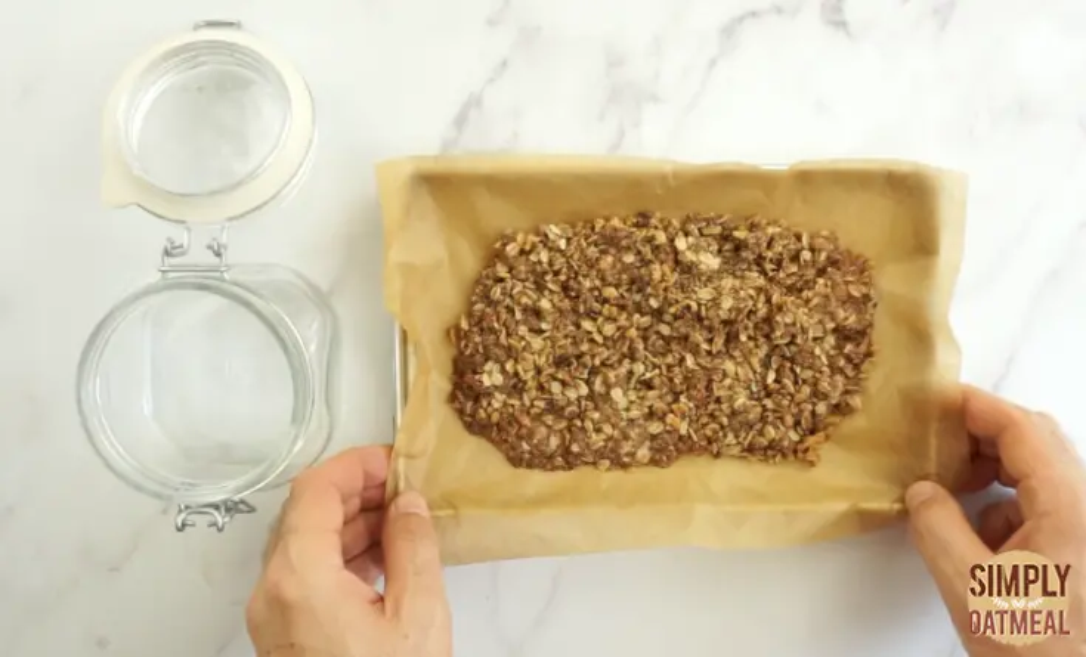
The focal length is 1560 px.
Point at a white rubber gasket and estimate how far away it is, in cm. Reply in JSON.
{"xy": [219, 201], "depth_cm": 67.6}
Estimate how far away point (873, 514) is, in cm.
72.0
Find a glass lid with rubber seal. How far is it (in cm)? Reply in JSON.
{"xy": [207, 127], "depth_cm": 70.7}
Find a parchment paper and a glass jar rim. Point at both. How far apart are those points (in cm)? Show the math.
Parchment paper: pixel (687, 489), depth ≈ 72.7 cm
Glass jar rim: pixel (166, 482), depth ≈ 68.5 cm
Difference across the image ≈ 23.3 cm
Depth difference = 72.7 − 68.5 = 4.2 cm
Straight-line distance = √(difference across the image² + depth difference²) = √(23.3² + 4.2²) = 23.7 cm
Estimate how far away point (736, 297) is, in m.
0.724
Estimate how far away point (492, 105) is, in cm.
73.9
